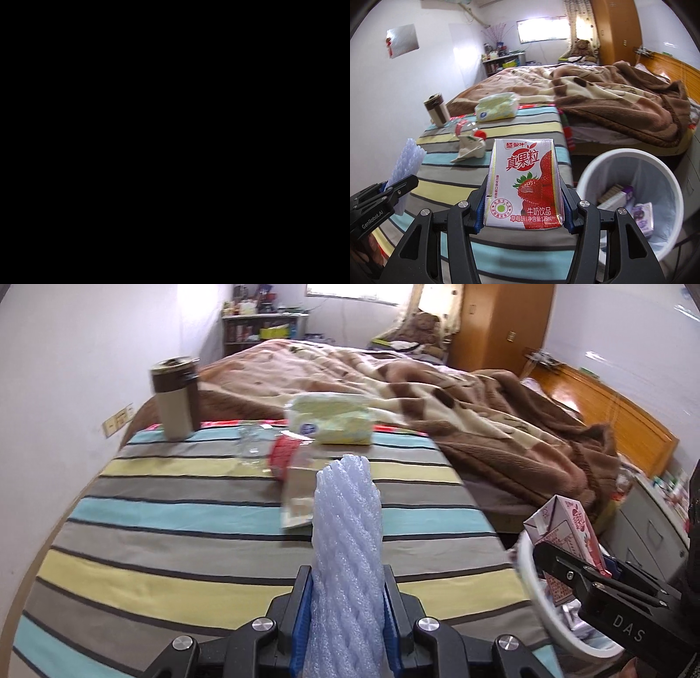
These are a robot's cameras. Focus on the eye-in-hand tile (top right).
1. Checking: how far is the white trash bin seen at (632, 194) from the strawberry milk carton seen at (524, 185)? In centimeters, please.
Roughly 31.0 centimeters in a straight line.
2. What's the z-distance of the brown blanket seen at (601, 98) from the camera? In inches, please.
21.7 inches.
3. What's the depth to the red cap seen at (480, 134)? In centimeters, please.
The depth is 30.7 centimeters.
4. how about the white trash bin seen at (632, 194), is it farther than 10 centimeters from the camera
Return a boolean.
True
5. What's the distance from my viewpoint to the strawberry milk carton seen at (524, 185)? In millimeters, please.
It's 88 millimeters away.
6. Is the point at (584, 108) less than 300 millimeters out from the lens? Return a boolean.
False
